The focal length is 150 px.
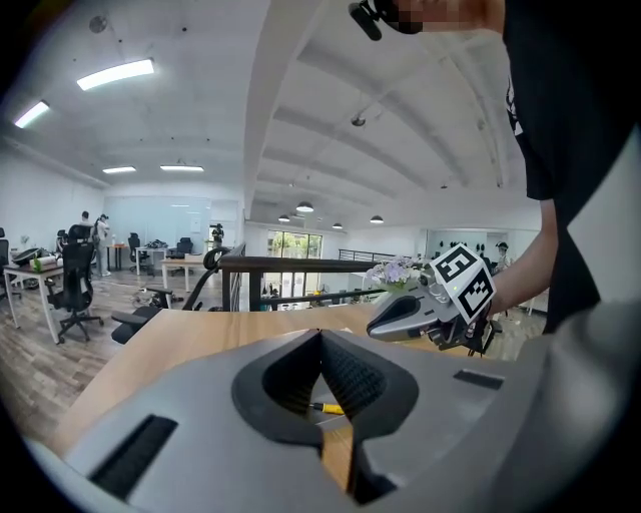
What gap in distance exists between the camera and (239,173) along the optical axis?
4237mm

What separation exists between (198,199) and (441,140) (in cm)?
683.6

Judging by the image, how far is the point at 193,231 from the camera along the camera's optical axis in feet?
12.740

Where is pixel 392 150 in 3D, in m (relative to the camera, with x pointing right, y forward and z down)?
(1.966, 3.442, -2.914)

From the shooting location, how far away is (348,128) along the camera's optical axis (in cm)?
288.4

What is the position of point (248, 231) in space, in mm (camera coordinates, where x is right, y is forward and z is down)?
(-3037, 6049, -1053)

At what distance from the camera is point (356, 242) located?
304.64 inches

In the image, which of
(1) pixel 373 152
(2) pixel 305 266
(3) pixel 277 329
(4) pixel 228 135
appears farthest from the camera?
(1) pixel 373 152

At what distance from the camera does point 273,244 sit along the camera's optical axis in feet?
20.957

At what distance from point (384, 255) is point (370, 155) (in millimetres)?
4500

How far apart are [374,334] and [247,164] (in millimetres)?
2442

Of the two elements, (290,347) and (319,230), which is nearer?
(290,347)

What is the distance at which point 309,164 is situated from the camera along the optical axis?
4353 millimetres

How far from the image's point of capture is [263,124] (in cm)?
107.5

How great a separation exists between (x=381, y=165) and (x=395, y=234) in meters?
3.489

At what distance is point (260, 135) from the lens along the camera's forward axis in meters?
1.240

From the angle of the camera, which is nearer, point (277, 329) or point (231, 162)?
point (277, 329)

